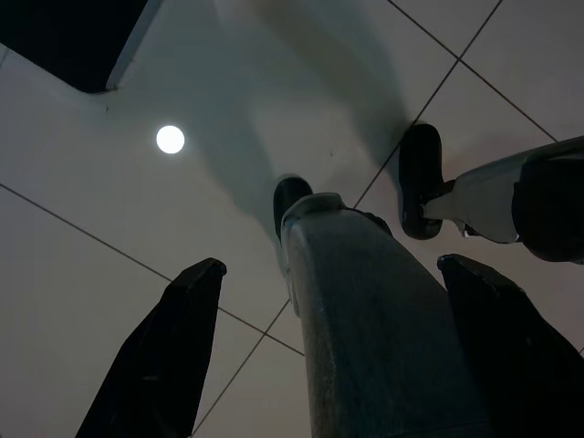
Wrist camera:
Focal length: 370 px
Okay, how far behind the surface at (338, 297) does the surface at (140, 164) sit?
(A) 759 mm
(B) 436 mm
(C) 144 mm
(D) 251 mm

B

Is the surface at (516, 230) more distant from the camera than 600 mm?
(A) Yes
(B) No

B

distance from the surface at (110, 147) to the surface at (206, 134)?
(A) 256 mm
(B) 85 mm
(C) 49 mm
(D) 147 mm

D

